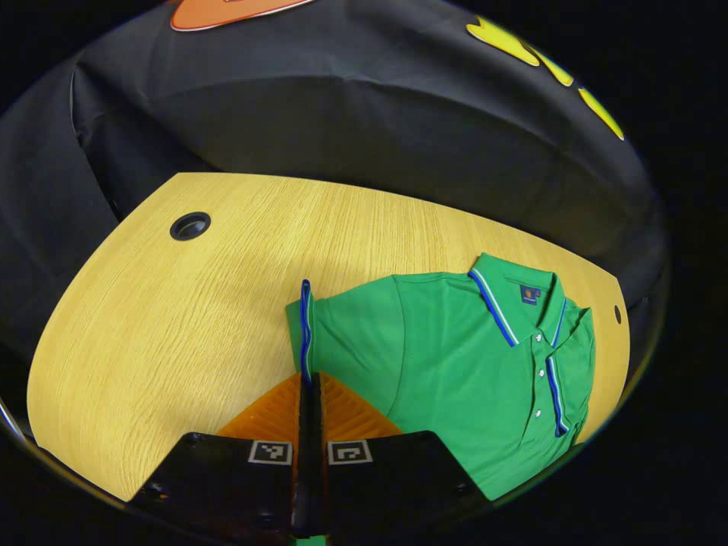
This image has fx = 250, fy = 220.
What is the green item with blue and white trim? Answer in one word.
Shirt

Calculate the distance from the wooden table located at 173,325 to the green polo shirt located at 469,364.
Roughly 262 millimetres

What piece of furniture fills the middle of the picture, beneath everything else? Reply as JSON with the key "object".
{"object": "table"}

Depth estimate for the green polo shirt located at 469,364, please.
Roughly 186 millimetres

What distance is the surface at 514,335 from the camera at?
Roughly 207 millimetres

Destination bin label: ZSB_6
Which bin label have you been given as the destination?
Bin ZSB_6

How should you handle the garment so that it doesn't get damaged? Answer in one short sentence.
Grip the fabric gently and lift it slowly so it doesn't stretch or snag.

